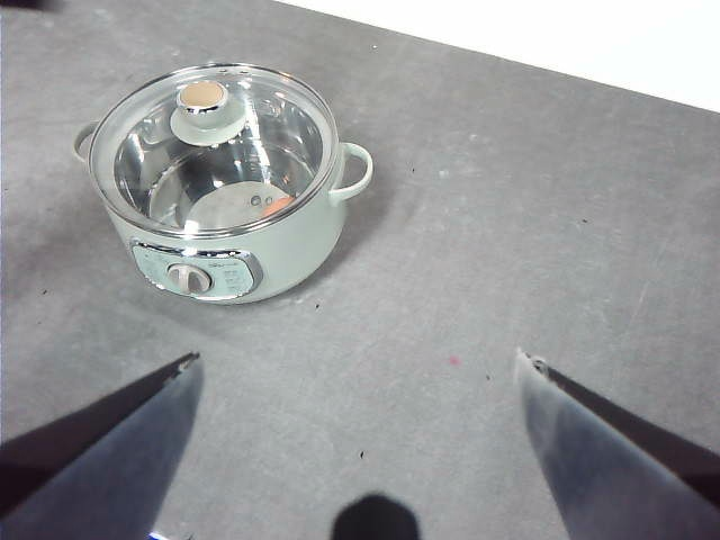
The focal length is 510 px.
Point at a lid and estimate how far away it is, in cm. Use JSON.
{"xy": [169, 174], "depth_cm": 58.7}
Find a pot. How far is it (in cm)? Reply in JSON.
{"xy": [216, 165], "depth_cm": 61.0}
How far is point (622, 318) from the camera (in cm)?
55.4
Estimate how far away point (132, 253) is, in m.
0.491
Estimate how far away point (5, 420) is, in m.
0.481
